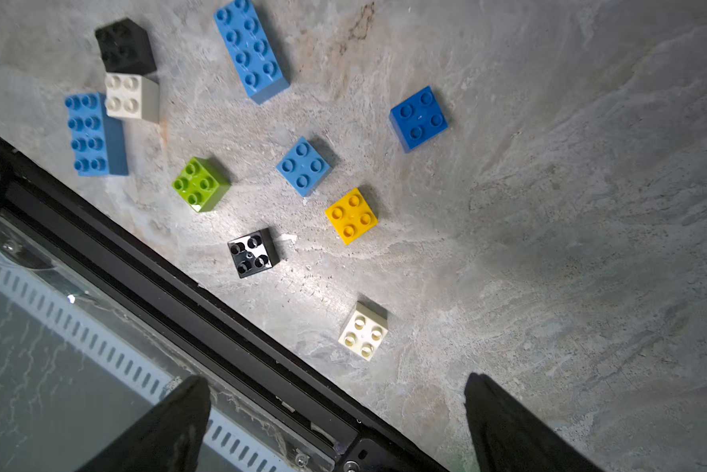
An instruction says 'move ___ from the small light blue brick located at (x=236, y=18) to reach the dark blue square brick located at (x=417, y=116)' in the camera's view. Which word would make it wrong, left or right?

left

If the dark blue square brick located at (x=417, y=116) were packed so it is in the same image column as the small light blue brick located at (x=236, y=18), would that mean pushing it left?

yes

